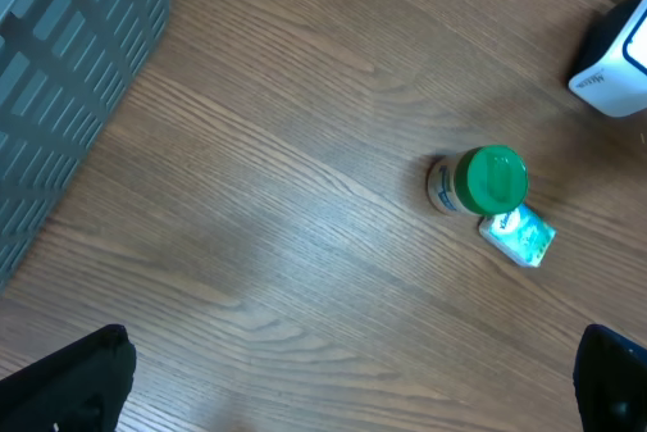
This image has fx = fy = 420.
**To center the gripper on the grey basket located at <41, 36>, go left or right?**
left

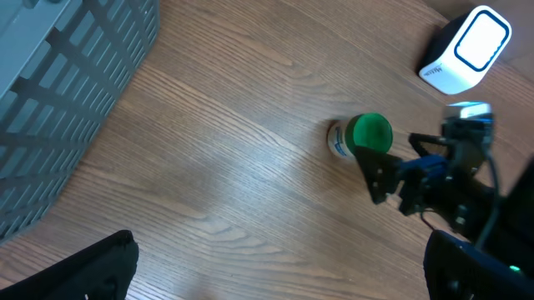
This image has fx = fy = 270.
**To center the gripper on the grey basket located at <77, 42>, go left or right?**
left

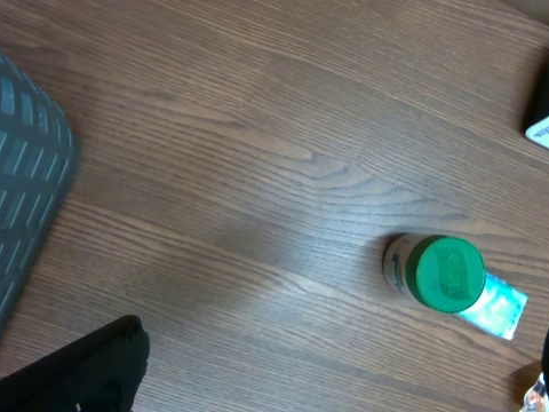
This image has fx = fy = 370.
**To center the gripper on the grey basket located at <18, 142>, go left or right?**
left

